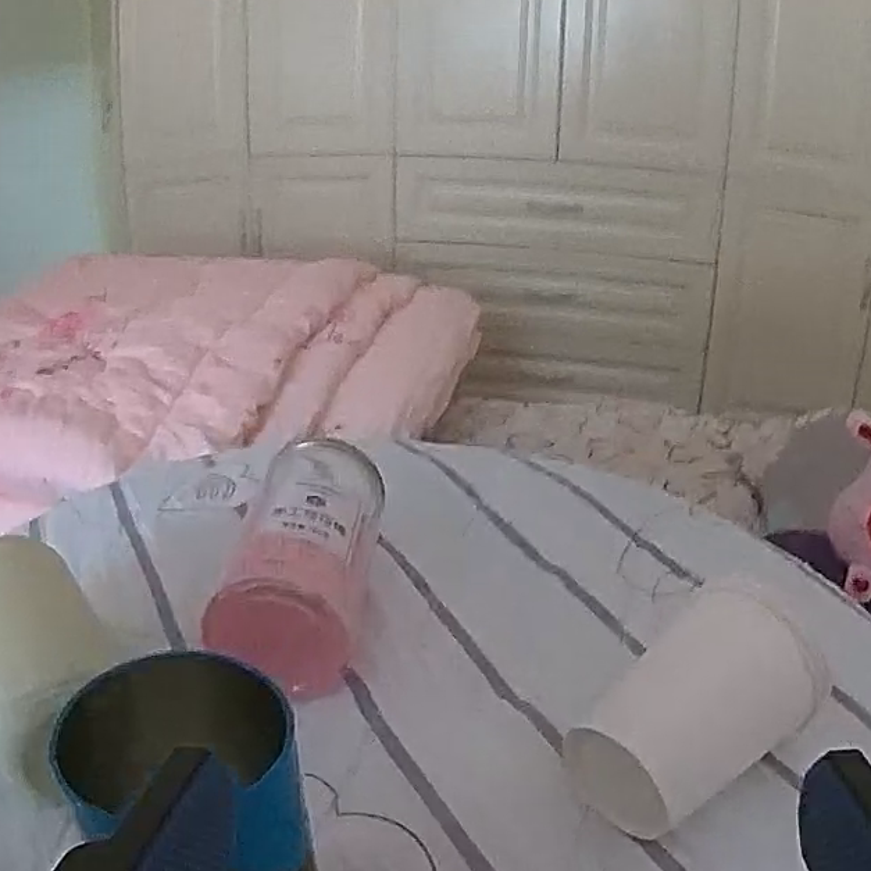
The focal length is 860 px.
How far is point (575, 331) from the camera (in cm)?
204.6
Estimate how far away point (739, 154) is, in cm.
177.2
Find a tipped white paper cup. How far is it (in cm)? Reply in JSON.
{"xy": [691, 725], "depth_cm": 29.1}
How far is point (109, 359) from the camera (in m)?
1.160
